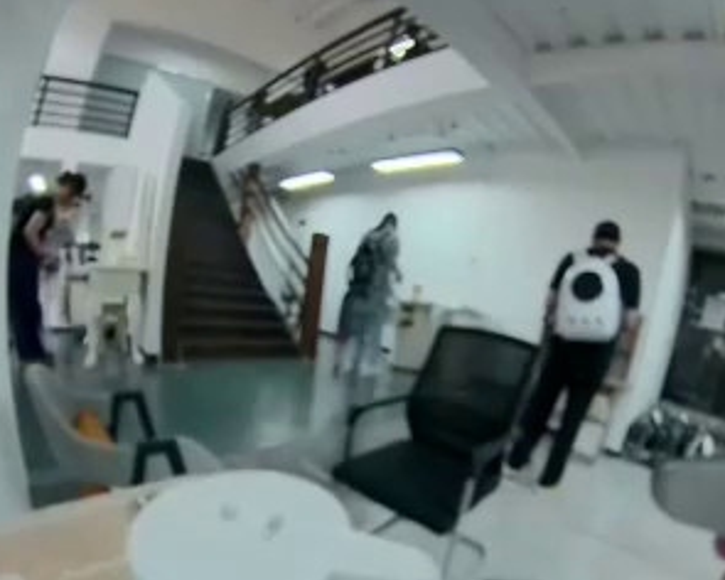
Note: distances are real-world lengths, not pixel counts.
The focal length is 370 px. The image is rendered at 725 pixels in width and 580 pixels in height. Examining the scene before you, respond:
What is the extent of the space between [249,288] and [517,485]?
11.084 ft

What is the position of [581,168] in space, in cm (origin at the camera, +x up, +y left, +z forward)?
(121.2, -188.1, 306.5)

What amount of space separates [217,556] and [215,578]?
0.016 m

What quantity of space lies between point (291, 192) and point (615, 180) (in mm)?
4549

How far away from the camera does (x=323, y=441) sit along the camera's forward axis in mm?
1975

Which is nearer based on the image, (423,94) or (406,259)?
(423,94)

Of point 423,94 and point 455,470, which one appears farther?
point 423,94

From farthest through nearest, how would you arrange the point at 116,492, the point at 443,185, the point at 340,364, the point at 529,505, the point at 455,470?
the point at 443,185
the point at 340,364
the point at 529,505
the point at 455,470
the point at 116,492

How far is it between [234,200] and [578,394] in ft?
16.328

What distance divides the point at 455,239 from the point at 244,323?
227.6 centimetres

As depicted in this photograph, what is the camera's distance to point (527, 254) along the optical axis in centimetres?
330.9

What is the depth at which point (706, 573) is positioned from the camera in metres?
0.944

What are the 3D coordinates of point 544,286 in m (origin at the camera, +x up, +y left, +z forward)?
(0.098, -1.615, 3.140)

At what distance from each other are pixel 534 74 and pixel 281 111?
3776mm

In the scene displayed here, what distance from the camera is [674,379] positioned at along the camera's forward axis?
3.869 metres

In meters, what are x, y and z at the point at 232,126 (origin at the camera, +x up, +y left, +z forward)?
(2.737, 2.173, 6.358)

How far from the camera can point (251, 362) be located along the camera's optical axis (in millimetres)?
3341

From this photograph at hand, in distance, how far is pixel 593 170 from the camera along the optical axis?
2976 mm

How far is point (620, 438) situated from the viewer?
251.1cm

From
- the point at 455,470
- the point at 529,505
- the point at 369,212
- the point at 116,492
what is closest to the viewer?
the point at 116,492

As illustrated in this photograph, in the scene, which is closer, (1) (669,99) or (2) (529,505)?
(2) (529,505)

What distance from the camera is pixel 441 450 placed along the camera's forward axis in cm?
135.4

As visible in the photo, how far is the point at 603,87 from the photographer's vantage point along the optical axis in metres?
2.288
